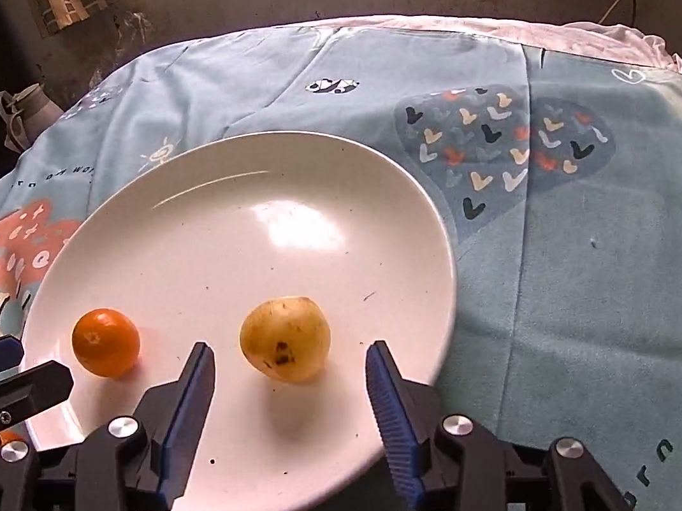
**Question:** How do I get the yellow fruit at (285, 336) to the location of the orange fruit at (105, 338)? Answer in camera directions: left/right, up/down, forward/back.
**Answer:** left 0.096 meters, down 0.012 meters, forward 0.033 meters

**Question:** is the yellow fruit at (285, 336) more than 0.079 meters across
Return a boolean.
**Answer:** false

